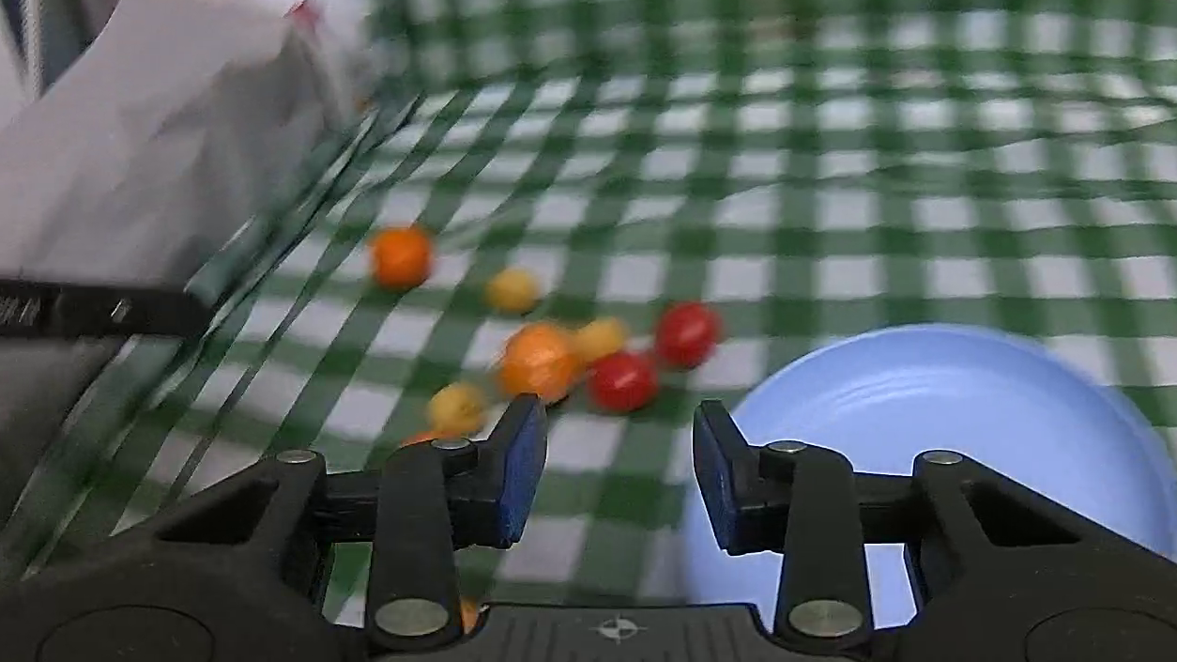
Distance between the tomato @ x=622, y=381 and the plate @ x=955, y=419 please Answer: 168 mm
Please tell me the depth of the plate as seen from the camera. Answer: 309 mm
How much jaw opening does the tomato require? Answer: 37 mm
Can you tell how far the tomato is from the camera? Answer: 344 mm
